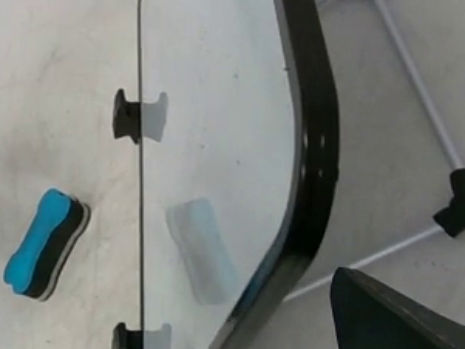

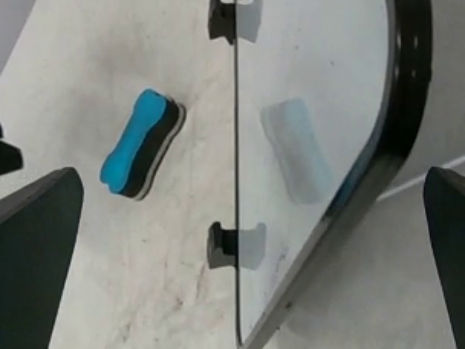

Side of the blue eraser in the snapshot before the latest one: left.
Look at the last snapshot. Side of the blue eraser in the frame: left.
